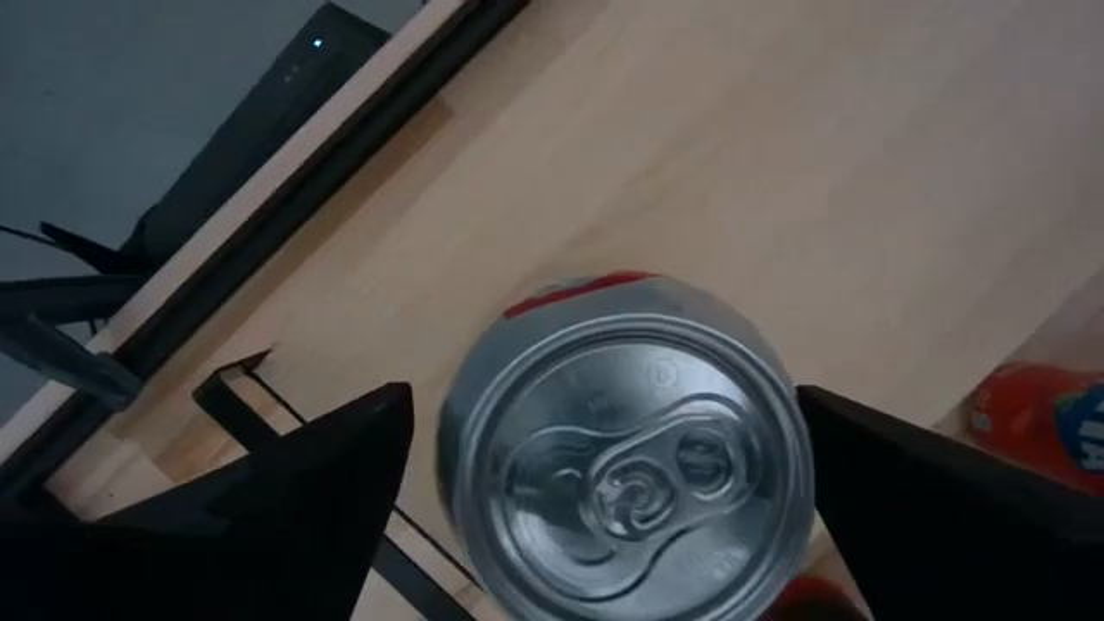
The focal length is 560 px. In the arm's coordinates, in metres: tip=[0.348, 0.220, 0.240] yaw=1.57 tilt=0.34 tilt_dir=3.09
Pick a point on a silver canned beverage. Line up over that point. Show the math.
Silver canned beverage: pixel (627, 454)
Going straight down, the gripper lands at: (607, 413)
Gap right in the image ≈ 0.001 m
Gap up in the image ≈ -0.004 m
Image right, in the arm's axes = (cos(yaw), sin(yaw)) = (cos(1.57), sin(1.57)) = (0.001, 1.000)
Image up, in the arm's axes = (-sin(yaw), cos(yaw)) = (-1.000, 0.001)
Move = gap right × image right + gap up × image up = 0.001 × (0.001, 1.000) + (-0.004) × (-1.000, 0.001) = (0.004, 0.001) m
New position = tip + move = (0.348, 0.220) + (0.004, 0.001) = (0.352, 0.221) m
Distance to move = √(0.004² + 0.001²) = 0.004 m
Lined up already (within 0.02 m)? 0.004 < 0.02, so yes
